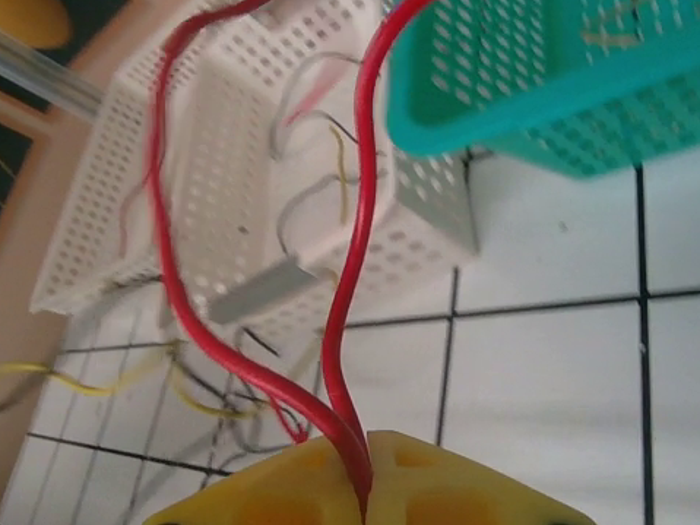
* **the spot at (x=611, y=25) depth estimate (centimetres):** 31.0
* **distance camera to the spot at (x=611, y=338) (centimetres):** 25.0
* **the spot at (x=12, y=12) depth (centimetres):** 74.8
